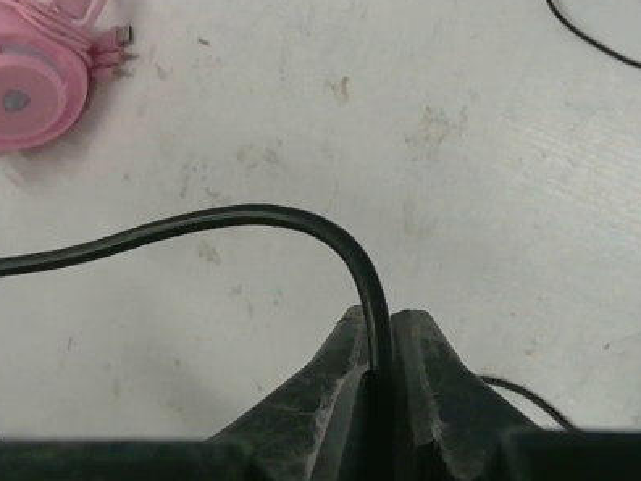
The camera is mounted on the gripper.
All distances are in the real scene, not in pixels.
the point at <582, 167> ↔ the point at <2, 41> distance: 15 inches
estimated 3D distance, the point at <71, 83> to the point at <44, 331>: 7 inches
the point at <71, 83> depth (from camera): 20 inches
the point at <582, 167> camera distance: 12 inches
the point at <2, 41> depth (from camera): 19 inches
